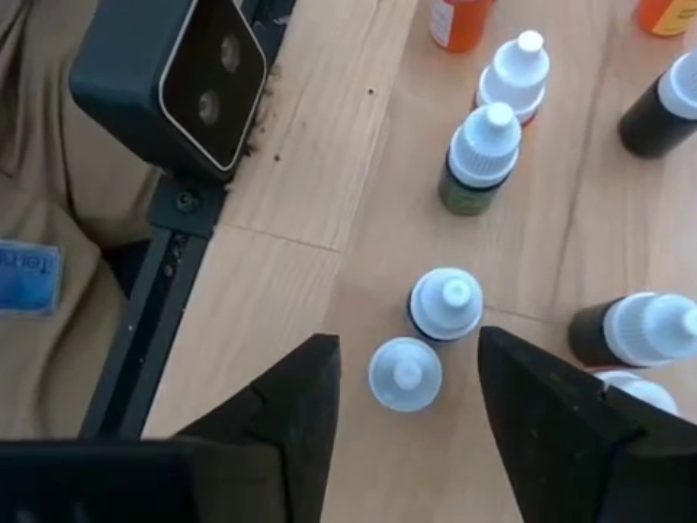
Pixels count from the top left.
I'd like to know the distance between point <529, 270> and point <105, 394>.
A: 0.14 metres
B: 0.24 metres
A: 0.14 metres
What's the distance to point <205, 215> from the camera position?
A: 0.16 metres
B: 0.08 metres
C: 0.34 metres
A: 0.16 metres
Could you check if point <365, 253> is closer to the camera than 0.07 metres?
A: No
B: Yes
A: No
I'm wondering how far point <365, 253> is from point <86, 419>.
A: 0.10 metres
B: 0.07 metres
A: 0.10 metres
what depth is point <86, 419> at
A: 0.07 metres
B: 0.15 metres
B: 0.15 metres
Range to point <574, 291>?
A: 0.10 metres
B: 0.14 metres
B: 0.14 metres
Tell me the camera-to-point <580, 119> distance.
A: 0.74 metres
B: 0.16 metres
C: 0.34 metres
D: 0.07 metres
B: 0.16 metres
